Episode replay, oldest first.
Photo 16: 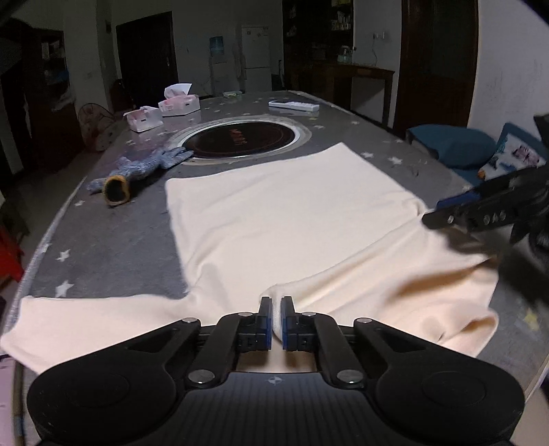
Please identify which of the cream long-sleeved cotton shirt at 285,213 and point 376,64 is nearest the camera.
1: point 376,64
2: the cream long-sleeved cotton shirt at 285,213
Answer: 2
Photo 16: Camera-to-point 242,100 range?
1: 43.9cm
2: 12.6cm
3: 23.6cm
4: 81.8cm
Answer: 4
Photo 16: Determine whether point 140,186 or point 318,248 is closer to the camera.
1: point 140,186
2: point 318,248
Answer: 2
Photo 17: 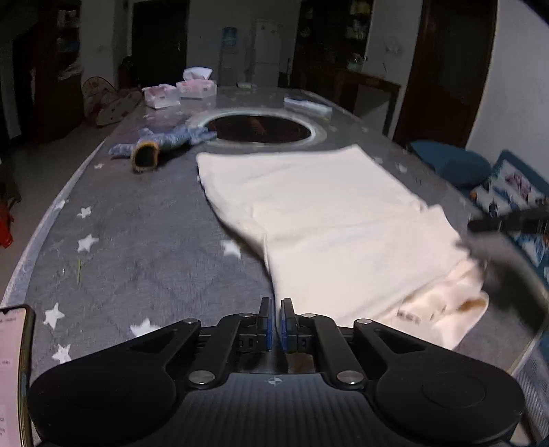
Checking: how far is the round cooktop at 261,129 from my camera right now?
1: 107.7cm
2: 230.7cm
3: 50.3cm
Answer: 3
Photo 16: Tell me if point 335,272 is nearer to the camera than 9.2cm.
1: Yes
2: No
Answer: 2
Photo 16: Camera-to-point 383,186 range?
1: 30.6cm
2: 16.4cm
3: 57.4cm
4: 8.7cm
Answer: 1
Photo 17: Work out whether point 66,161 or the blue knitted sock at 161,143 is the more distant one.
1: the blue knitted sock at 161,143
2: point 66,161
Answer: 2
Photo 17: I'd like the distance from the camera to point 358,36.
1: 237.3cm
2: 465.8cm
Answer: 1
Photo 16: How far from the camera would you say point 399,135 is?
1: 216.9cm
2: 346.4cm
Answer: 1
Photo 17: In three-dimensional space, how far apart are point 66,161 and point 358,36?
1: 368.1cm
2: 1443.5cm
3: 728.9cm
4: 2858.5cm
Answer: 1
